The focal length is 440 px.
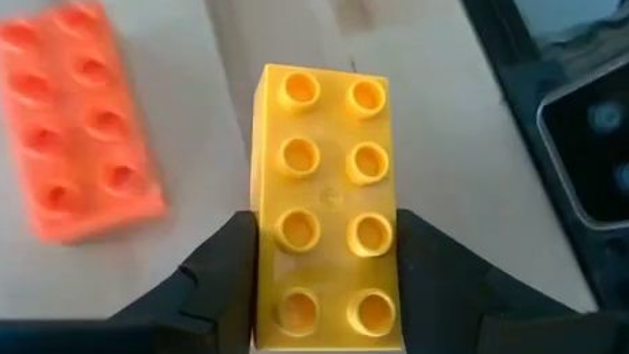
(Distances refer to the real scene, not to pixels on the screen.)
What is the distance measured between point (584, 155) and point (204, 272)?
0.117 metres

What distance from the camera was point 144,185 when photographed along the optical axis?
0.113 m

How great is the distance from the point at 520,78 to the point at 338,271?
0.110 metres

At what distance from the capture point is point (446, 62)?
160 mm

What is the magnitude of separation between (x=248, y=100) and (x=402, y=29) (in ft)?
0.206

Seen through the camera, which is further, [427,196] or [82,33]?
[427,196]

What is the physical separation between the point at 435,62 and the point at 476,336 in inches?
4.52

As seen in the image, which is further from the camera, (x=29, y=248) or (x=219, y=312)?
(x=29, y=248)

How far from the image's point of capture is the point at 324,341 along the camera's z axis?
90mm

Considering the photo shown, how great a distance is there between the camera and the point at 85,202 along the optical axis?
4.30 inches

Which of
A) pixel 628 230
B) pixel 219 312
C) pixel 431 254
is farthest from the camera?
pixel 628 230

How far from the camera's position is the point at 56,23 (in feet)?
0.385

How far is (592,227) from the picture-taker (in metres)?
0.138

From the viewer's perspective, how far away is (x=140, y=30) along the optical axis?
14.3 cm

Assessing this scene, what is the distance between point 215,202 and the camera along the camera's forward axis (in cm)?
13.4

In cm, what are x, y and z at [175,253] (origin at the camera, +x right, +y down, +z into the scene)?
(-4.1, 2.2, 12.8)

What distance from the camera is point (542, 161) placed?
6.02 inches

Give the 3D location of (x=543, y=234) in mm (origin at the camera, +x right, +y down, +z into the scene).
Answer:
(74, 19, 150)

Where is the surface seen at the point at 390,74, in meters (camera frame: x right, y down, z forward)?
(0.026, -0.036, 0.155)

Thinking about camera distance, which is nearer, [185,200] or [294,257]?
[294,257]

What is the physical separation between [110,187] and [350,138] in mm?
62

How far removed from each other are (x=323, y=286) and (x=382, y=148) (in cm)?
3.3

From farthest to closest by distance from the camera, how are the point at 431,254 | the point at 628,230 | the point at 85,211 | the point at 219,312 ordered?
the point at 628,230
the point at 85,211
the point at 431,254
the point at 219,312
